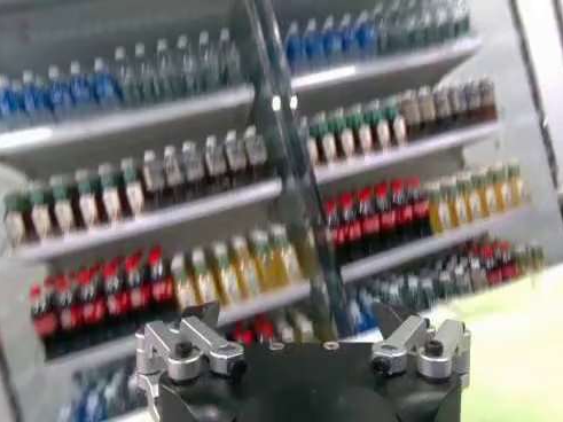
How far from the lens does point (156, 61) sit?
1.096 metres

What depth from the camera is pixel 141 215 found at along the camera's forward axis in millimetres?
997

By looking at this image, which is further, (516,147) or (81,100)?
(516,147)

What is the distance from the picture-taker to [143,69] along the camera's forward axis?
1076mm

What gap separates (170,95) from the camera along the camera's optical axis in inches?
42.99

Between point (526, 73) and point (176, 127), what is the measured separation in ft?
4.249

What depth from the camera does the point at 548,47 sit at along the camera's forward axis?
6.816 ft

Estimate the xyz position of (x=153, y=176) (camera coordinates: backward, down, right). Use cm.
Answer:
(-101.6, -9.4, -34.8)

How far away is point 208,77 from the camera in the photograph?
3.688 feet

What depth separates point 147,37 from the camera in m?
1.160

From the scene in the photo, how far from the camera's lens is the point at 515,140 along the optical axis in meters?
1.502

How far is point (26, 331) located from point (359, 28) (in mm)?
1346

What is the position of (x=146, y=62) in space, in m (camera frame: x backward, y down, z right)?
(-1.091, -0.430, -0.393)

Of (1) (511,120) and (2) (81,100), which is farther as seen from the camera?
(1) (511,120)

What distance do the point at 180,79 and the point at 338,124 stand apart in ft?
1.598

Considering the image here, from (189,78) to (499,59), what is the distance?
1202mm

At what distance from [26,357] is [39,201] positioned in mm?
505

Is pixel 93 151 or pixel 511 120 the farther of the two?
pixel 511 120

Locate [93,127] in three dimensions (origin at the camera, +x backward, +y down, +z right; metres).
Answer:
(-0.955, -0.212, -0.482)

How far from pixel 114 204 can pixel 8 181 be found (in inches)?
17.78

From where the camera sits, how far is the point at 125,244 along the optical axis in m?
1.128
